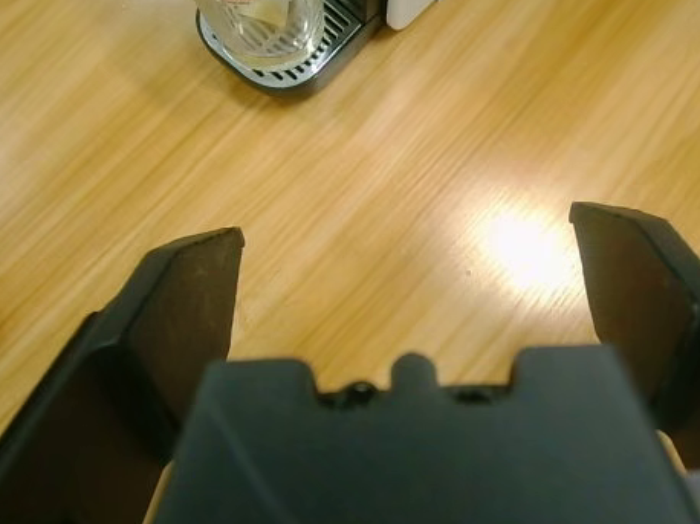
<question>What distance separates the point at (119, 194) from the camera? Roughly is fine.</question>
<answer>12 in</answer>
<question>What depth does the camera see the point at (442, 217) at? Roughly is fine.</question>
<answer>11 in</answer>
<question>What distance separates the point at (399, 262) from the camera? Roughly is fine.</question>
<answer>11 in</answer>
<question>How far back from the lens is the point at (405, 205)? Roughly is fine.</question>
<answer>12 in</answer>
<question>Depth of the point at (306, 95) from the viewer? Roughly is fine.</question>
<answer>12 in</answer>
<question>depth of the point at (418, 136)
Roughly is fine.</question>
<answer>12 in</answer>
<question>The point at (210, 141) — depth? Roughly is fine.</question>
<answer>12 in</answer>
